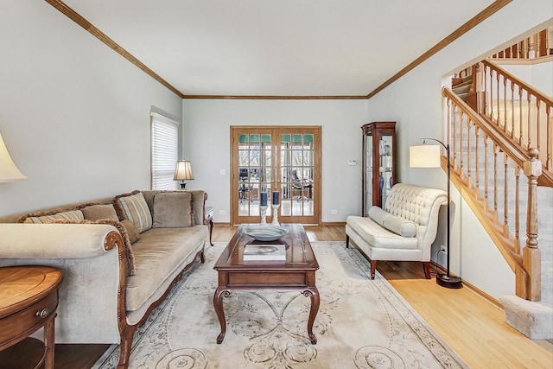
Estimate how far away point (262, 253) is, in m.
2.254
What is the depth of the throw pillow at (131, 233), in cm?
288.7
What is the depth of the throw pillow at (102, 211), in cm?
271.6
